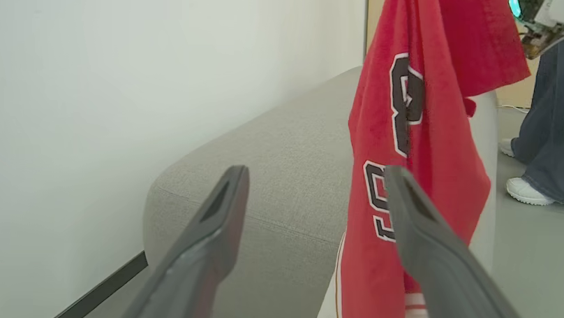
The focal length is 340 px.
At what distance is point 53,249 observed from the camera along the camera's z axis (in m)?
0.69

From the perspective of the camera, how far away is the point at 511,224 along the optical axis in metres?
0.89

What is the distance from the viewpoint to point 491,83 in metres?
0.22

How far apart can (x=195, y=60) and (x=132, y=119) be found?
0.22 metres

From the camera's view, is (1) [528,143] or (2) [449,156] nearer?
(2) [449,156]

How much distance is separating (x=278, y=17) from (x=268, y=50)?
0.411 feet

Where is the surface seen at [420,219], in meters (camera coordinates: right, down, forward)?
(0.034, 0.015, 0.084)

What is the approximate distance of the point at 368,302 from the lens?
0.27 meters

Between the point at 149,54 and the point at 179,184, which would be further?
the point at 149,54

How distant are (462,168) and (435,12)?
10.6 cm

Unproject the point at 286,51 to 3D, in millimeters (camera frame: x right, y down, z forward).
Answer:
(16, -397, 1243)

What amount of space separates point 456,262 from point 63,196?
761 mm

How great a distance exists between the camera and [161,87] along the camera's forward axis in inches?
31.95

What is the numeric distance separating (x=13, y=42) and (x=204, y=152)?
0.34m

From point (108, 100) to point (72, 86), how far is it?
7.7 centimetres

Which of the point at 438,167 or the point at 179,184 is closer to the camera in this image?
the point at 438,167

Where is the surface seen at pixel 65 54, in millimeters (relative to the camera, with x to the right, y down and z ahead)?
(-380, -184, 623)

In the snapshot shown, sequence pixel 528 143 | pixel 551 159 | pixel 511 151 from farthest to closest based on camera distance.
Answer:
pixel 511 151 → pixel 528 143 → pixel 551 159

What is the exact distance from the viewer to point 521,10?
205mm

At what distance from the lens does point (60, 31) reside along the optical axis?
0.61 metres

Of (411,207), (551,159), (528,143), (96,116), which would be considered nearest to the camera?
(411,207)

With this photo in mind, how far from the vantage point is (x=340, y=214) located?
0.45m

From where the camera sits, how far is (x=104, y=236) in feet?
2.56
